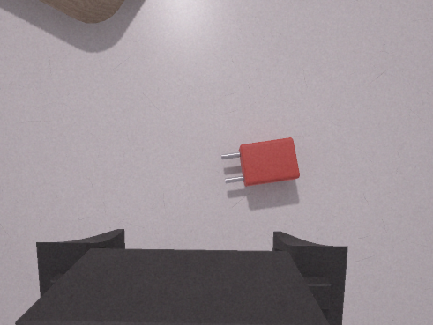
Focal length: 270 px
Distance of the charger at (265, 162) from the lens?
20.2 centimeters.
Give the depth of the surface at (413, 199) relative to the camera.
21.8 centimeters.
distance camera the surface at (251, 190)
22.1 centimeters.
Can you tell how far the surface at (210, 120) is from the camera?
23.0 centimeters.
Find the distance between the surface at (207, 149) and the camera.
22.7 centimeters.
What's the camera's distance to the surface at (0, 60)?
24.2 centimeters.
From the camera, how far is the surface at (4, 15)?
24.8 centimeters.
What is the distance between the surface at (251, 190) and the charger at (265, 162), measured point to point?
3.1 centimeters.
